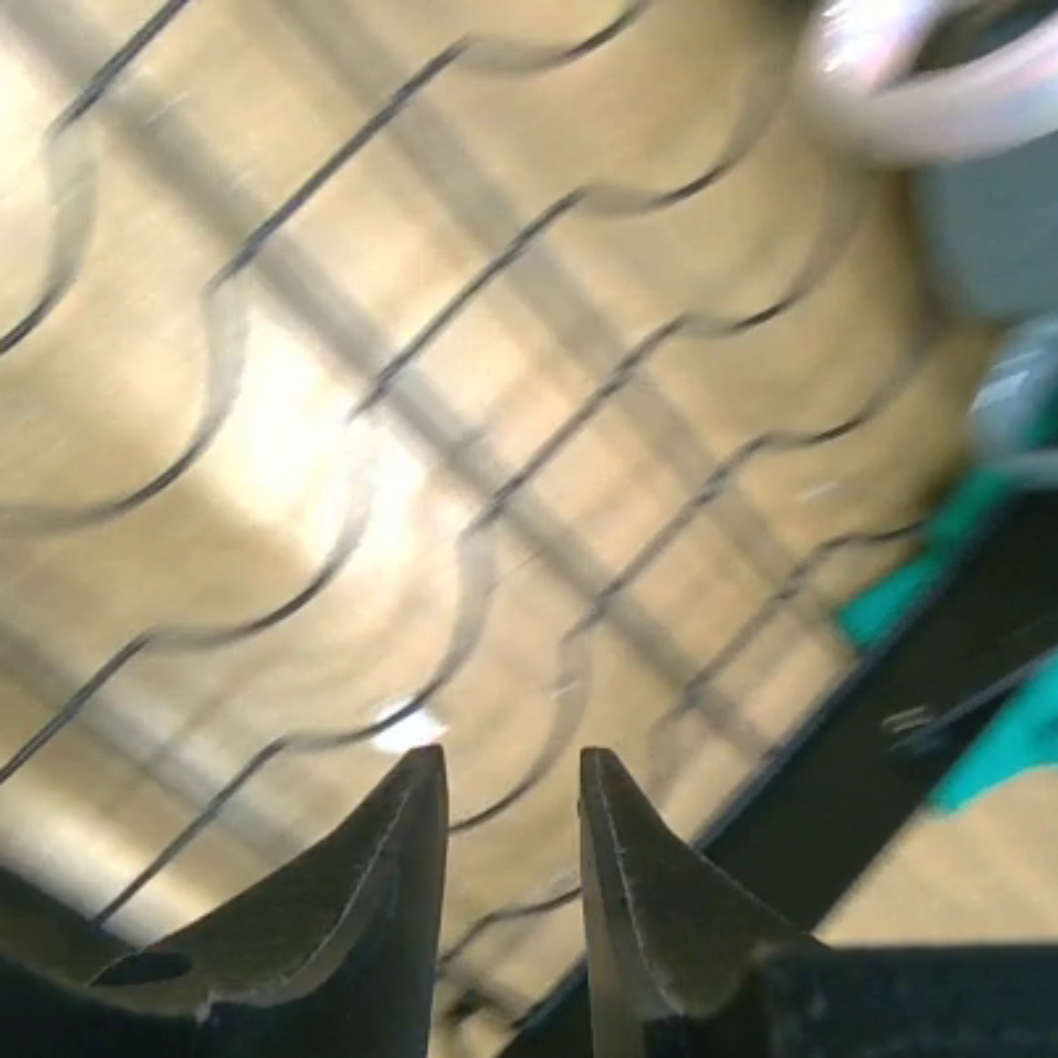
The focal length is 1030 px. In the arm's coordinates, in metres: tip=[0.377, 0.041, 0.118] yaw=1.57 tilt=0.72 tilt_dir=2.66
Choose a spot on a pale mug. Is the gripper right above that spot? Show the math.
Pale mug: pixel (967, 80)
Going straight down, the gripper lands at: (377, 639)
Gap right in the picture ≈ 0.087 m
Gap up in the picture ≈ 0.103 m
Picture right, in the arm's axes = (cos(yaw), sin(yaw)) = (cos(1.57), sin(1.57)) = (0.001, 1.000)
Picture up, in the arm's axes = (-sin(yaw), cos(yaw)) = (-1.000, 0.001)
Move = gap right × picture right + gap up × picture up = 0.087 × (0.001, 1.000) + 0.103 × (-1.000, 0.001) = (-0.103, 0.087) m
Target = tip + move = (0.377, 0.041) + (-0.103, 0.087) = (0.274, 0.128) m
Length of the move = √((-0.103)² + 0.087²) = 0.135 m
Lined up (within 0.02 m)? 0.135 ≥ 0.02, so no
